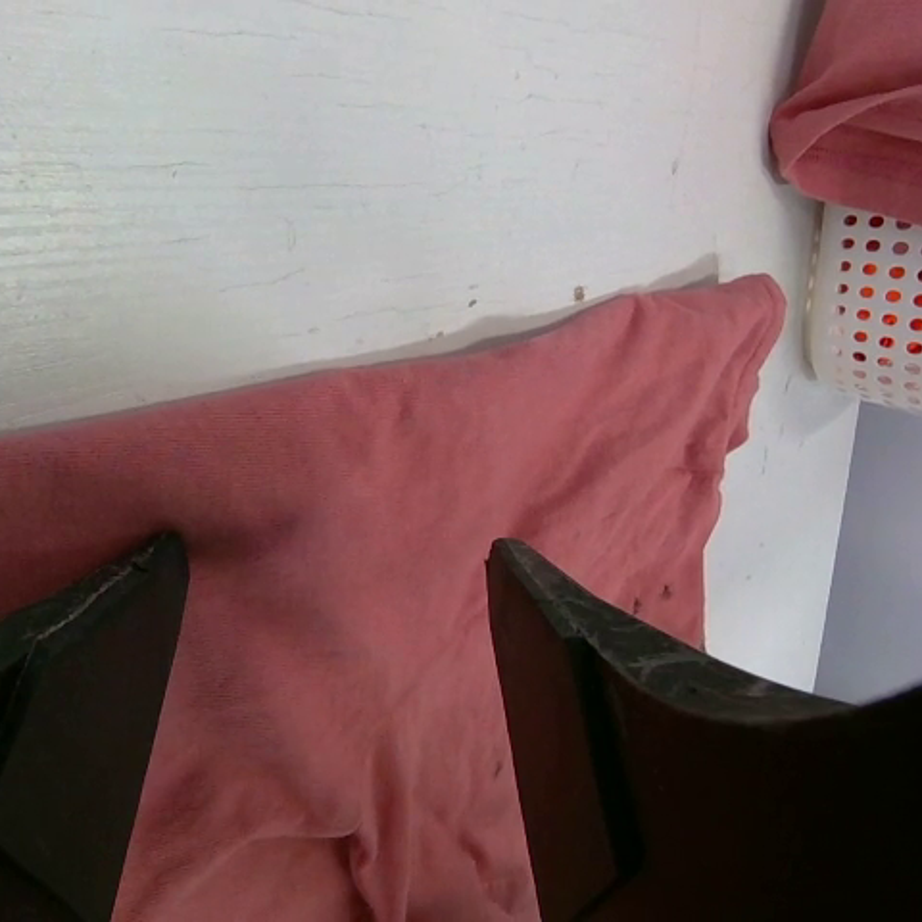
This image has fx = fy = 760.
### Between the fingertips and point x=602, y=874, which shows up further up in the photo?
The fingertips

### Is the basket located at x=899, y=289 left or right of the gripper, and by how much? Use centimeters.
26.2 right

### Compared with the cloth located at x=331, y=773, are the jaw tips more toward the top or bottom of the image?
Top

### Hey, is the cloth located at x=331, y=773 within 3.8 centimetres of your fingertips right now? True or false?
False

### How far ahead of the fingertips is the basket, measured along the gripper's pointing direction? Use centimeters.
21.2

